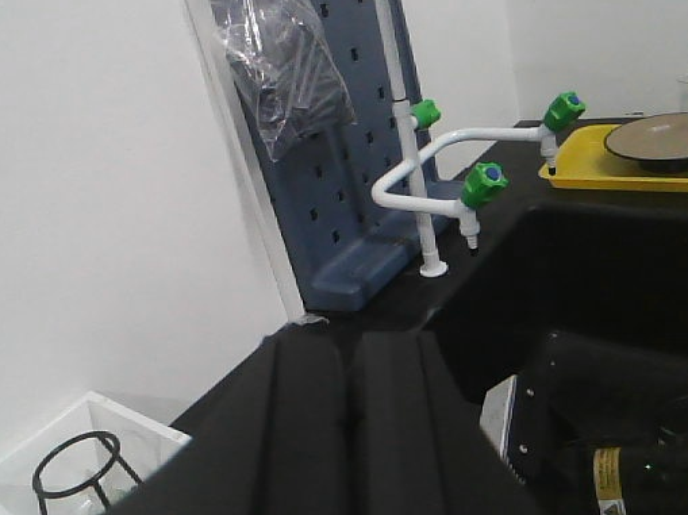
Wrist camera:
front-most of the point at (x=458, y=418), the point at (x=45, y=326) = point at (x=458, y=418)
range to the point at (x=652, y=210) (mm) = 1039
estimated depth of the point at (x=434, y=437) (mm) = 89
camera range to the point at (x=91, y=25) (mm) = 722
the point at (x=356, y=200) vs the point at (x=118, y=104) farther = point at (x=356, y=200)
